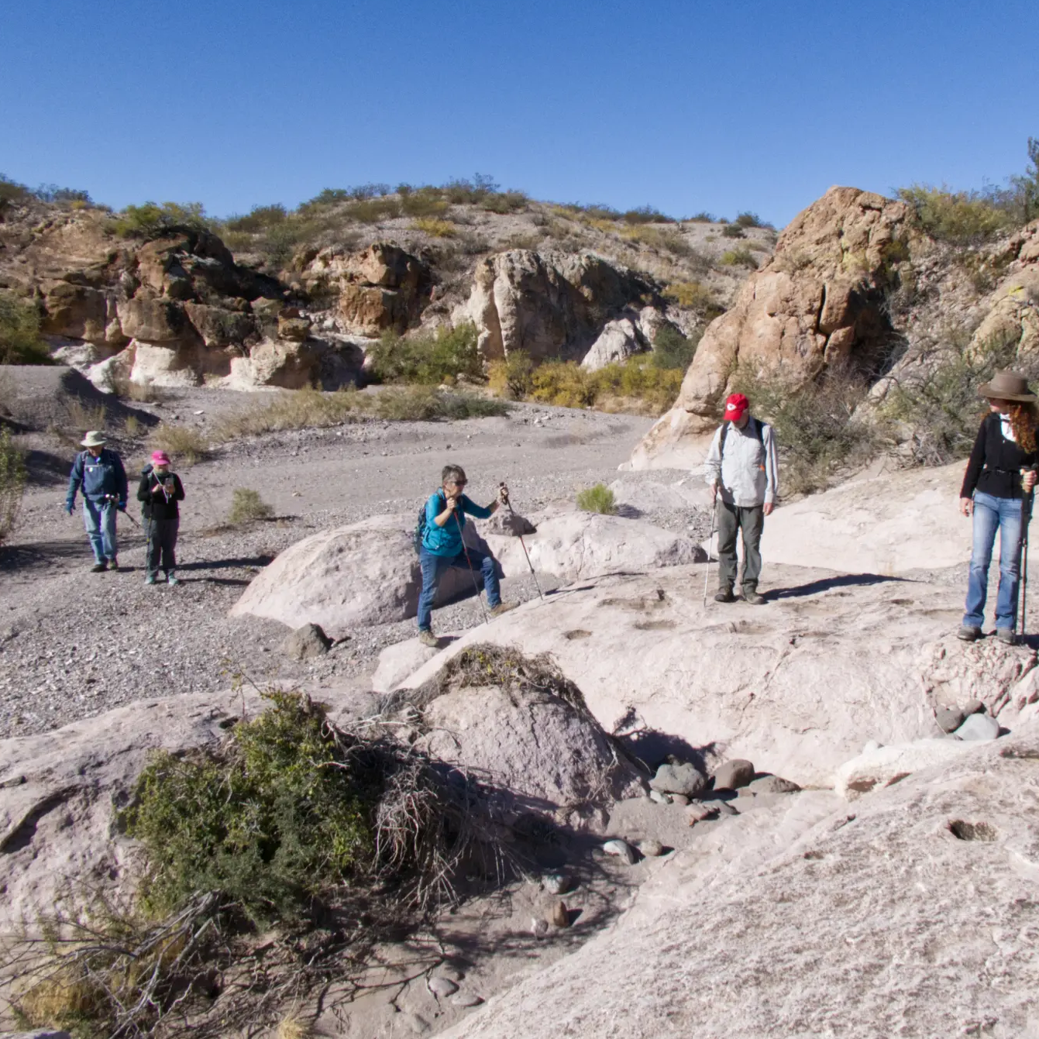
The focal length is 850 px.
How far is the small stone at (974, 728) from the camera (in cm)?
390.0
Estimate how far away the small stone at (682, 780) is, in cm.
407.4
